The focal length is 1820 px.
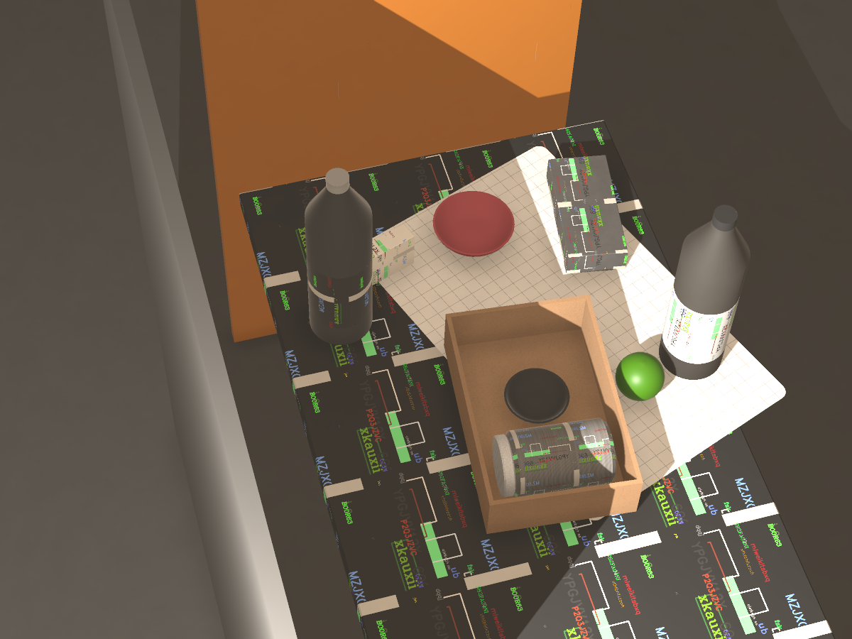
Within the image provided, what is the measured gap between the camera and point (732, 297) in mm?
2363

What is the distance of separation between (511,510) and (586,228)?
1.581ft

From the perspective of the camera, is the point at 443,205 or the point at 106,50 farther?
the point at 106,50

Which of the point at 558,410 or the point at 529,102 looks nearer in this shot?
the point at 558,410

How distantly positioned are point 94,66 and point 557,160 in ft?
4.33

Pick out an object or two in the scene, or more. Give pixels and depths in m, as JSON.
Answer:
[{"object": "box", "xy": [392, 252], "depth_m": 2.554}, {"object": "jar", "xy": [554, 458], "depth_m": 2.331}]

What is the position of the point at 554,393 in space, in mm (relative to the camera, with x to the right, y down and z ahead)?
(175, 101, 2477)

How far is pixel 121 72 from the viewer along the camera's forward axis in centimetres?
223.3

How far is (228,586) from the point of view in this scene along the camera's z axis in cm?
237.3

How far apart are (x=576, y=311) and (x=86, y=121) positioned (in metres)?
1.42

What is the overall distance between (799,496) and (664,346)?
2.435 feet

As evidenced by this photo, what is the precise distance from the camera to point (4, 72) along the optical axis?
3627 mm

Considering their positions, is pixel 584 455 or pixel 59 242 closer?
pixel 584 455

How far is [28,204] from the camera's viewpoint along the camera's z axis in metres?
3.44

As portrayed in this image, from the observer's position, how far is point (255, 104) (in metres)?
2.78

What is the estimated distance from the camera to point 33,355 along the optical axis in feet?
10.63

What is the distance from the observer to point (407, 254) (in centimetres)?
258.3

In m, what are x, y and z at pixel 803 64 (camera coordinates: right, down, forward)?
(0.764, -0.516, 3.693)
